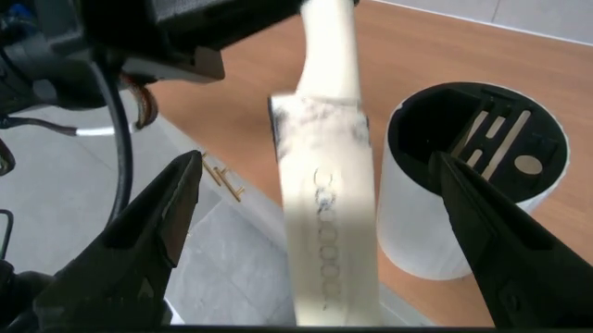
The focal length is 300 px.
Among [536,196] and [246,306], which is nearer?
[536,196]

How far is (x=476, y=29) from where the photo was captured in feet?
2.194

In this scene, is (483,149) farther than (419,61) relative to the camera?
No

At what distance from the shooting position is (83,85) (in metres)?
0.185

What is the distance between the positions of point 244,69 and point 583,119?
2.227ft

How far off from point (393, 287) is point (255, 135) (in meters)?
0.375

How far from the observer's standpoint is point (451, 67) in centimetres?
60.9

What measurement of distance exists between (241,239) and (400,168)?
121.4cm

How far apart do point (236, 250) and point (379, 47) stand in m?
1.032

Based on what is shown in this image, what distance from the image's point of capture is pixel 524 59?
0.581 m

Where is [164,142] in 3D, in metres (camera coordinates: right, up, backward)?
(-0.472, 0.084, -1.093)

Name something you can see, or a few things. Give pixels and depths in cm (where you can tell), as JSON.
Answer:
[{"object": "holder", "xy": [435, 241], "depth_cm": 29.9}, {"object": "blade", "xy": [326, 222]}]

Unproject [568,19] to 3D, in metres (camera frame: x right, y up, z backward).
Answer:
(0.509, 0.272, -0.556)

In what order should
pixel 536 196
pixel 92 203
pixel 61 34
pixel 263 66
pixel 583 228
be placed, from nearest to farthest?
pixel 61 34
pixel 536 196
pixel 583 228
pixel 263 66
pixel 92 203

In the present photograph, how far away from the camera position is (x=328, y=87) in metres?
0.165

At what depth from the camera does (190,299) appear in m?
1.292

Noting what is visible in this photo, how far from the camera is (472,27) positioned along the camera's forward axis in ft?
2.211

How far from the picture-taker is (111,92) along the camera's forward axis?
0.153m
